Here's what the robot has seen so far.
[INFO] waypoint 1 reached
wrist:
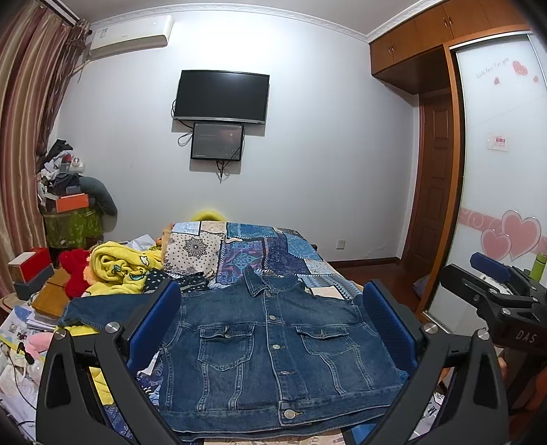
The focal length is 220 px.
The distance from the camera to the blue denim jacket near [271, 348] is 37.0 cm.
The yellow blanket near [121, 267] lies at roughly 54.9 cm from the camera.
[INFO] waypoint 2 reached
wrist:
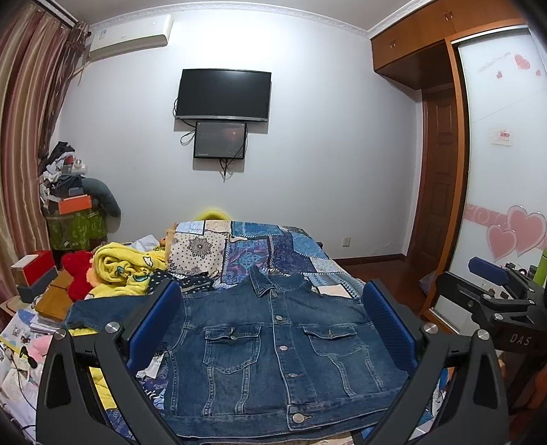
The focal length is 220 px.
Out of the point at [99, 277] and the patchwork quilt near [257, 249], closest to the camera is the point at [99, 277].
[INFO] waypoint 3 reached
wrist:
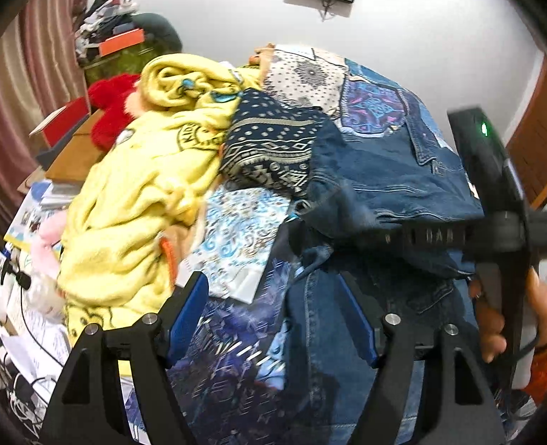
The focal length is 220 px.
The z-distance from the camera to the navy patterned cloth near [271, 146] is 29.4 cm.
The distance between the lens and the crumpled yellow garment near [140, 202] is 22.8 cm.
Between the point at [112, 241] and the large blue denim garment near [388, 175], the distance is 38.2 cm.
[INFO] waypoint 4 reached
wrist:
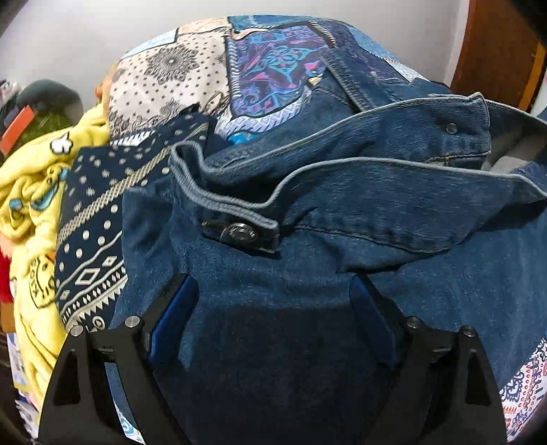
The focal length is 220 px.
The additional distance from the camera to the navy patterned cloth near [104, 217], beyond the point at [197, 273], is 4.1 cm.
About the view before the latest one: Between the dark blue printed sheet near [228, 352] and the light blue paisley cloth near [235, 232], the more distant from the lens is the light blue paisley cloth.
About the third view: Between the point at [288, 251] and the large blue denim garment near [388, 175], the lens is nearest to the point at [288, 251].
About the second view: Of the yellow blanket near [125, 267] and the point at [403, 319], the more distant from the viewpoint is the yellow blanket near [125, 267].
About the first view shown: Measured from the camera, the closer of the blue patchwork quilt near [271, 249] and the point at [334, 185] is the blue patchwork quilt near [271, 249].
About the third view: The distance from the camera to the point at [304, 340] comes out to 17.1 cm.
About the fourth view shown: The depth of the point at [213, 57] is 30.4 cm.
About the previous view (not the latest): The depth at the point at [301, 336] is 17.4 cm.
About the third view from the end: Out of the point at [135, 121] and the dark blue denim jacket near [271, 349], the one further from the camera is the point at [135, 121].
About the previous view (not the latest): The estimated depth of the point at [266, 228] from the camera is 27.0 cm.
